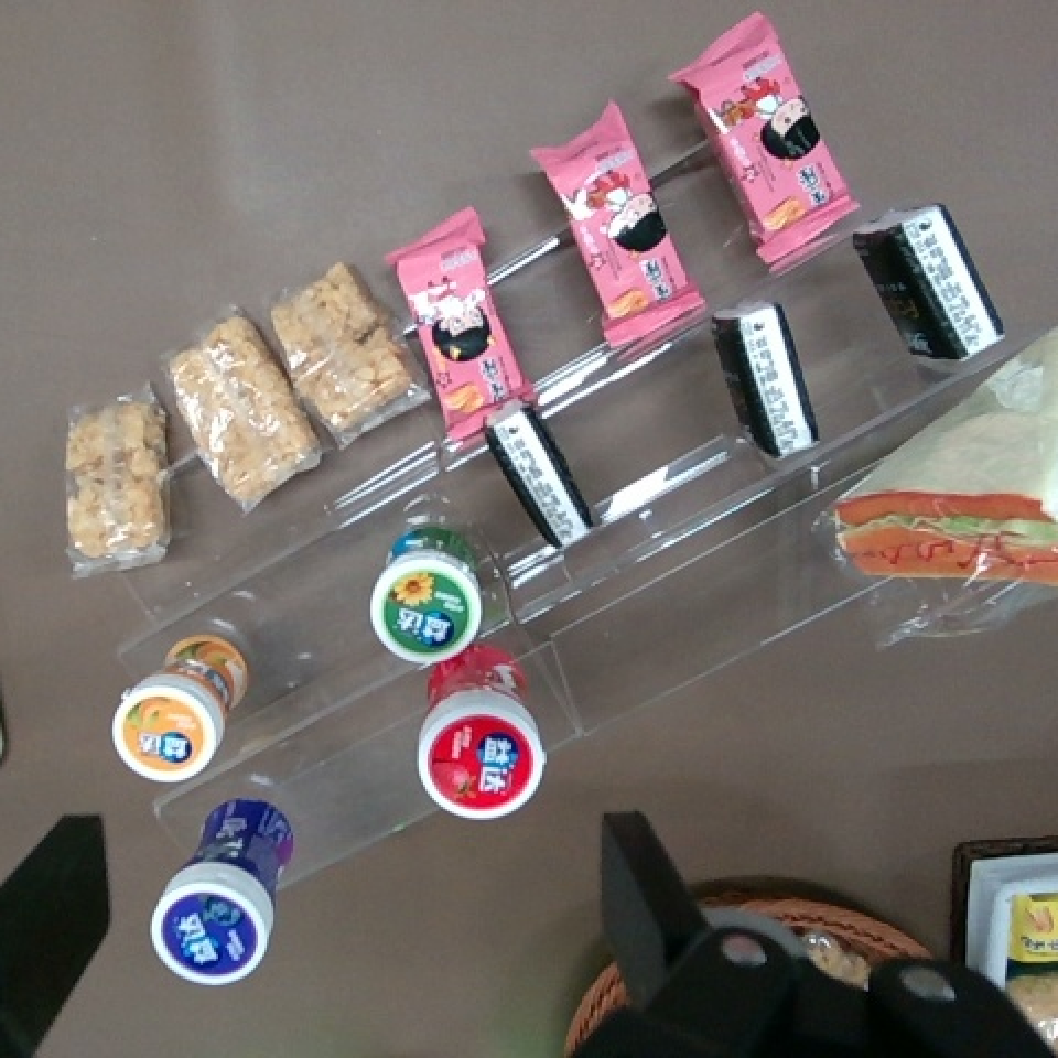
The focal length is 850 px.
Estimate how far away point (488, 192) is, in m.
0.54
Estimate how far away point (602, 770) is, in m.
0.61
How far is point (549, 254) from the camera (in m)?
0.54
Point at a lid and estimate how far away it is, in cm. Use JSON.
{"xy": [212, 920], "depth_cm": 38.9}
